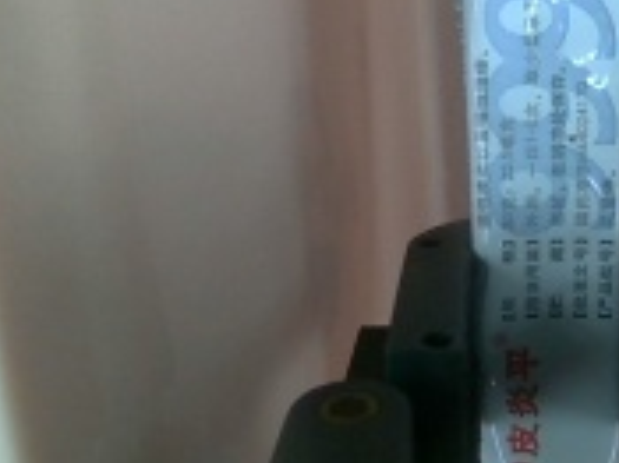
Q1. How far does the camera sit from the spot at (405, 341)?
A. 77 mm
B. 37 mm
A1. A. 77 mm

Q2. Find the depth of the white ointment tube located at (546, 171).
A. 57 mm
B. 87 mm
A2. B. 87 mm

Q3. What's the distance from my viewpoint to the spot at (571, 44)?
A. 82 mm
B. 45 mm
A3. A. 82 mm

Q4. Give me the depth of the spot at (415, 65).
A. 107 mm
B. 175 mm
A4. B. 175 mm

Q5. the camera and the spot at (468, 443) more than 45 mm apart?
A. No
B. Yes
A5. B. Yes

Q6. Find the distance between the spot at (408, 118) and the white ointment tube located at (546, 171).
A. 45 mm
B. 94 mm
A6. B. 94 mm

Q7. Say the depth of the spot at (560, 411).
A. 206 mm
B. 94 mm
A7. B. 94 mm

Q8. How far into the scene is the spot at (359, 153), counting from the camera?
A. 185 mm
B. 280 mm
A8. A. 185 mm

